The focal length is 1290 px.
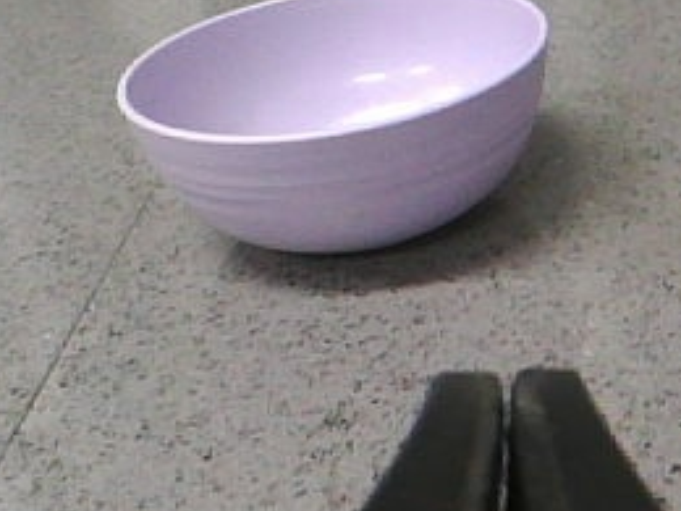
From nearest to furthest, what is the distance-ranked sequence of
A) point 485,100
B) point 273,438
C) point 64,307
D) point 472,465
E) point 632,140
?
point 472,465 → point 273,438 → point 485,100 → point 64,307 → point 632,140

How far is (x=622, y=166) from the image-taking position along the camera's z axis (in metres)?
0.43

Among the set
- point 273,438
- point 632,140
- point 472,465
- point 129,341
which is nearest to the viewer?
point 472,465

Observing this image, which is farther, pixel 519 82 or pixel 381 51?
pixel 381 51

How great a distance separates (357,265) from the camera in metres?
0.40

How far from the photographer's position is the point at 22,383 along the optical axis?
377mm

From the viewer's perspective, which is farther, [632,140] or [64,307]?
[632,140]

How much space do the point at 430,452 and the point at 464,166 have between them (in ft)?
0.89

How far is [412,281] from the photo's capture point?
0.38 meters

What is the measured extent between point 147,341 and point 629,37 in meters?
0.26

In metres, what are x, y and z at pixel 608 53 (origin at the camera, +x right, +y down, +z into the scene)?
(0.109, -0.082, 0.521)

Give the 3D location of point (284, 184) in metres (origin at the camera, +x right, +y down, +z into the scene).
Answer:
(-0.015, -0.019, 0.357)

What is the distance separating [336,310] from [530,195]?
82 mm

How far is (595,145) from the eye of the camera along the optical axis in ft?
1.46

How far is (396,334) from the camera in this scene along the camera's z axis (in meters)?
0.36

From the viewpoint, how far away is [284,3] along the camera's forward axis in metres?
0.46

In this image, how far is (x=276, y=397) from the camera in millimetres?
346

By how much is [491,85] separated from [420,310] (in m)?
0.07

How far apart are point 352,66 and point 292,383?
152 mm

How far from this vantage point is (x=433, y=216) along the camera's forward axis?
378 millimetres

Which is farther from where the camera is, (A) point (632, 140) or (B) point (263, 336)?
(A) point (632, 140)

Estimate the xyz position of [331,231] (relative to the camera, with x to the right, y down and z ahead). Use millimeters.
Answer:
(-2, -7, 372)

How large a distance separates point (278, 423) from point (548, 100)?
0.669 ft
